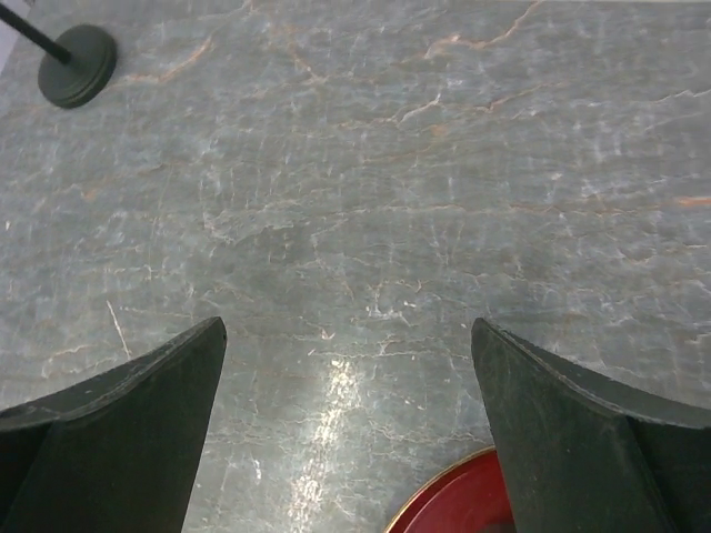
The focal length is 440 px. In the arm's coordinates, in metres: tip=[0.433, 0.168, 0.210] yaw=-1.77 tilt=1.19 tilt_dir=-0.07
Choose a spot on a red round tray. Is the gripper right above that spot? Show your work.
Red round tray: at (464, 499)
Spot straight below the gripper: (429, 367)
Gap right in the picture ≈ 0.020 m
Gap up in the picture ≈ -0.089 m
Picture right, in the arm's axes = (cos(yaw), sin(yaw)) = (cos(-1.77), sin(-1.77)) = (-0.198, -0.980)
Picture up, in the arm's axes = (-sin(yaw), cos(yaw)) = (0.980, -0.198)
Move = gap right · picture right + gap up · picture up = 0.020 · (-0.198, -0.980) + (-0.089) · (0.980, -0.198) = (-0.091, -0.002) m
New position = tip + move = (0.433, 0.168) + (-0.091, -0.002) = (0.342, 0.166) m
Distance to move = √((-0.091)² + (-0.002)²) = 0.091 m
Lined up (within 0.02 m)? 0.091 ≥ 0.02, so no
